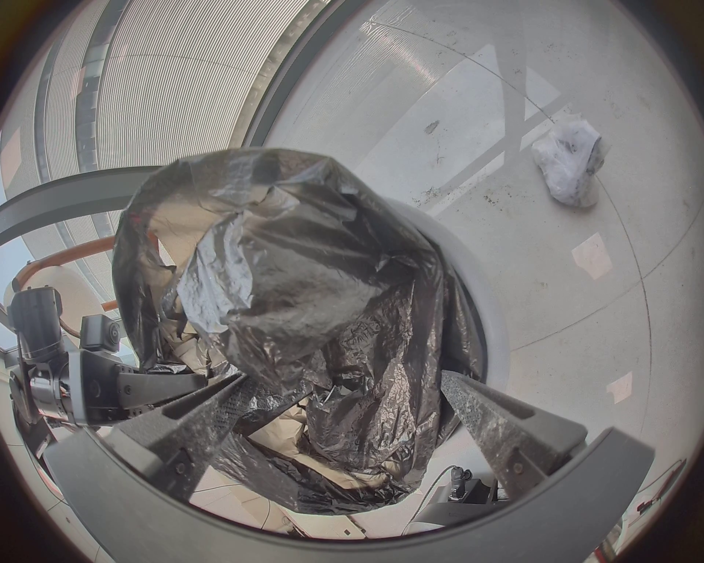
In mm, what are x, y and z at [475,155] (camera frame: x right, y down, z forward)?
(197, -203, 232)

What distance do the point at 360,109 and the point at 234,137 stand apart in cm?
60.2

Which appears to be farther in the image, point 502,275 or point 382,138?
point 382,138

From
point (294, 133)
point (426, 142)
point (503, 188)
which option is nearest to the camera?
point (503, 188)

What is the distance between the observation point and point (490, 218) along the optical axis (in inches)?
9.51

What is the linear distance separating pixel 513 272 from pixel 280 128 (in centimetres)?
79.2

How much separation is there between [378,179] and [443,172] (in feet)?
0.43

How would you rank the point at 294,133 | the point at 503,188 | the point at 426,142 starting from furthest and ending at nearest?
the point at 294,133 → the point at 426,142 → the point at 503,188

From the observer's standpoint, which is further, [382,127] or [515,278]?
[382,127]

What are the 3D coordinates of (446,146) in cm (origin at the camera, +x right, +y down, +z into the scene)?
(16.0, -23.2, 25.6)

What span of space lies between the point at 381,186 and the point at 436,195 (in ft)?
0.37

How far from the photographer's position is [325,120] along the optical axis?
404mm

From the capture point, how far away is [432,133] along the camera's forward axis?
264mm

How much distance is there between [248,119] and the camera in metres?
0.55

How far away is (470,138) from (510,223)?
15.1 cm

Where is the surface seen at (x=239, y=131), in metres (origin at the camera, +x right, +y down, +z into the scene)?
(-0.459, -0.623, 0.572)

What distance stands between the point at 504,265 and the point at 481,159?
170 mm

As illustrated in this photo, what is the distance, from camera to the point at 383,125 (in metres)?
0.32

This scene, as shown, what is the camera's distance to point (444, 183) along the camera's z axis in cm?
27.5

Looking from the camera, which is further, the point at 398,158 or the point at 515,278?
the point at 398,158

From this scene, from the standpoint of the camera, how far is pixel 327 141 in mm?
415

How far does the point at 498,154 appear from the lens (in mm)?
209

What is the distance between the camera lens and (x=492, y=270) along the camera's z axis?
25.4 cm
